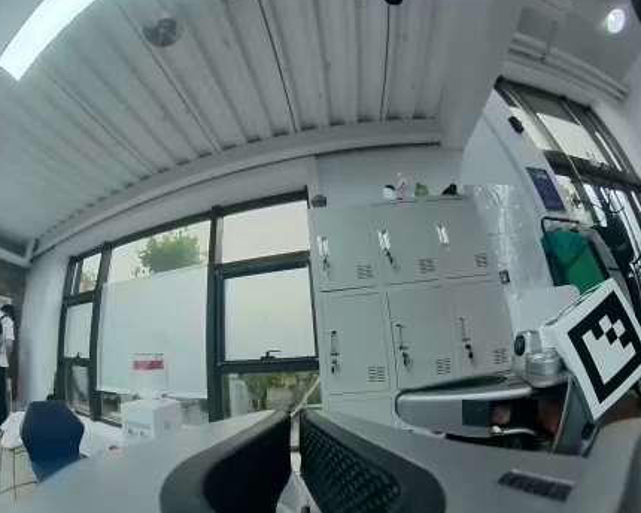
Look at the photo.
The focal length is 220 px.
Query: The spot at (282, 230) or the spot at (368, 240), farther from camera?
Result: the spot at (282, 230)
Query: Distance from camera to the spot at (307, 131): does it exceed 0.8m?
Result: yep
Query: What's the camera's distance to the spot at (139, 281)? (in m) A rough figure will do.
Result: around 2.1m
